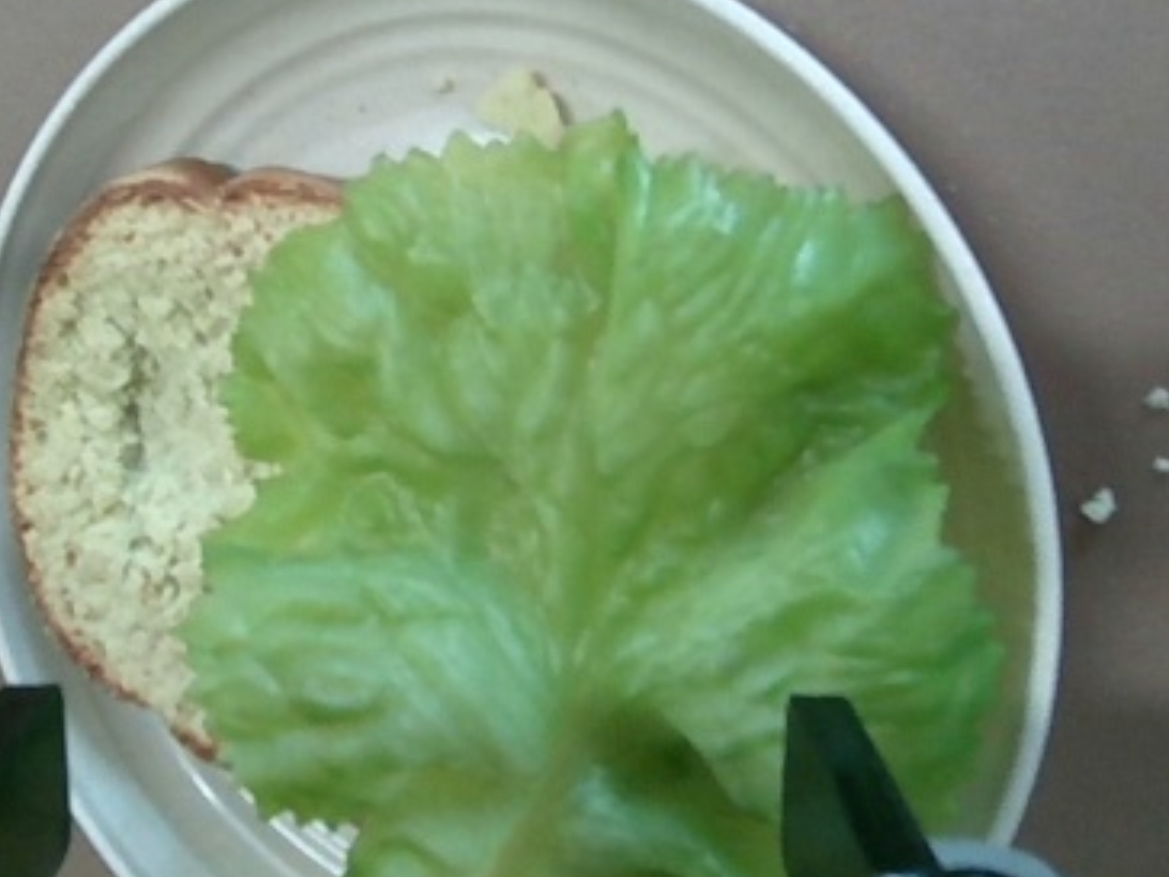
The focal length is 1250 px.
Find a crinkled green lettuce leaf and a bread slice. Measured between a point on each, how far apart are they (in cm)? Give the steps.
Crinkled green lettuce leaf: pixel (586, 403), depth ~ 15.9 cm
Bread slice: pixel (130, 467), depth ~ 23.5 cm
Offset in the image plane ~ 8.5 cm
Depth offset = 23.5 - 15.9 = 7.6 cm
Straight-line distance = sqrt(offset in the image plane**2 + depth offset**2) = sqrt(8.5**2 + 7.6**2) = 11.4 cm
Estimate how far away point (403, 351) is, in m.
0.170
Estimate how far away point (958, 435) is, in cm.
17.2
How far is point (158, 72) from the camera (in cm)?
22.5
